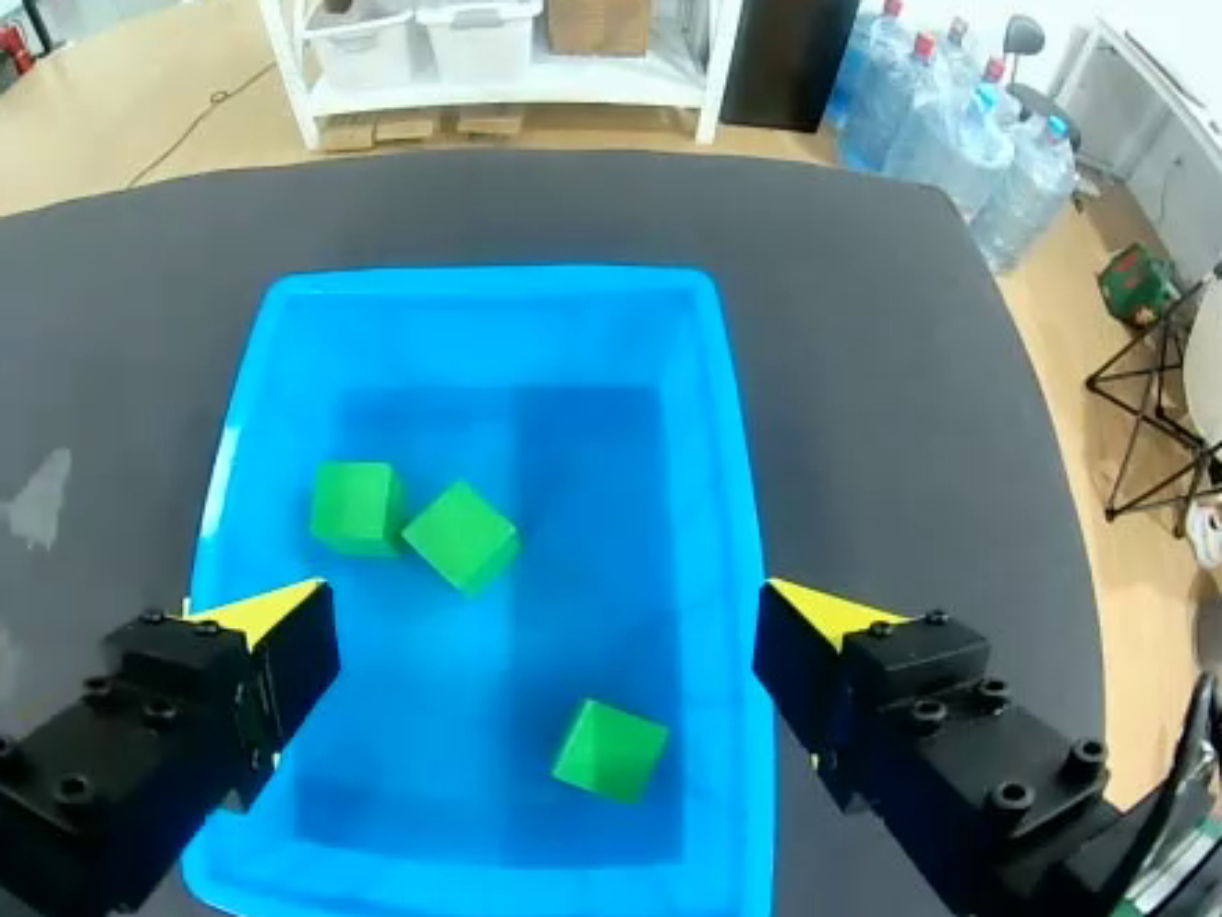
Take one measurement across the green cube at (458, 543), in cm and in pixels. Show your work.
Real size ≈ 2.8 cm
Opposite edges: (435, 567), (492, 510)
Size in the image = √((492 − 435)² + (567 − 510)²) = 81 px
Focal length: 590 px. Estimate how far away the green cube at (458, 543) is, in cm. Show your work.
Distance from the camera = focal length × real size / size in the image = 590 × 2.8 / 81 = 20.4 cm
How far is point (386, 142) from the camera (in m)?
1.454
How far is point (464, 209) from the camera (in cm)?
32.6
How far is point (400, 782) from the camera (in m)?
0.176
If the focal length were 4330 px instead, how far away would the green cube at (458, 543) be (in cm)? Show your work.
Distance from the camera = focal length × real size / size in the image = 4330 × 2.8 / 81 = 149.7 cm
